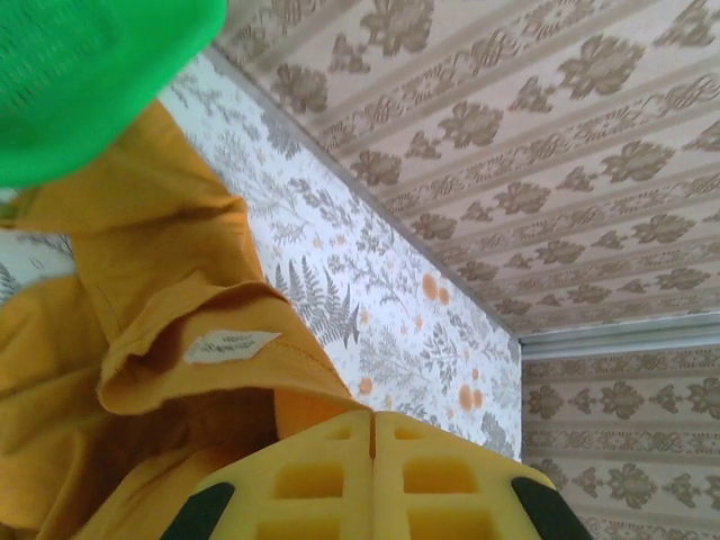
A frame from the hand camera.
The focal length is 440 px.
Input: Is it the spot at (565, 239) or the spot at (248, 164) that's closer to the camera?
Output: The spot at (248, 164)
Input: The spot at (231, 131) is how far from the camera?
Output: About 0.430 meters
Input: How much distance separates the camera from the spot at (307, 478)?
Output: About 0.073 meters
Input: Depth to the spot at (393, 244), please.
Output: About 0.607 meters
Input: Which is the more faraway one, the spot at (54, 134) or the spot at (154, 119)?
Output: The spot at (154, 119)
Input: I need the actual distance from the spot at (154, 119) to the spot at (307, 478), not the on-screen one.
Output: About 0.352 meters
